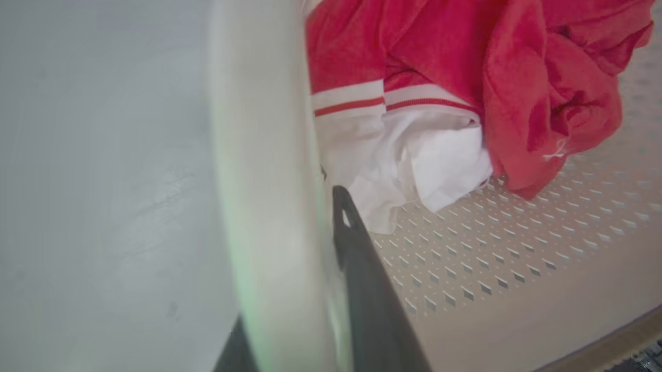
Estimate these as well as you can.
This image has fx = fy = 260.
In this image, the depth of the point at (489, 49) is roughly fourteen centimetres.
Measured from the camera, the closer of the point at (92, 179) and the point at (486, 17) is the point at (486, 17).
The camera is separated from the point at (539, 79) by fourteen centimetres.
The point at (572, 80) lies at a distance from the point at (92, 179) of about thirty-seven centimetres.
